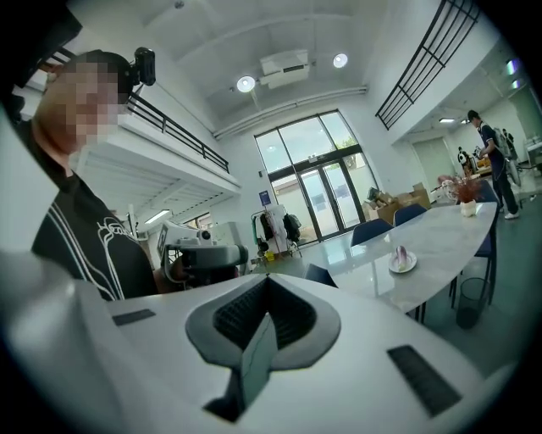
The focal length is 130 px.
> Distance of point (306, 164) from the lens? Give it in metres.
4.20 m, roughly.
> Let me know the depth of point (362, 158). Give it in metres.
Roughly 3.83 m.
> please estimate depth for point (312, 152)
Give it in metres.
Approximately 4.17 m.
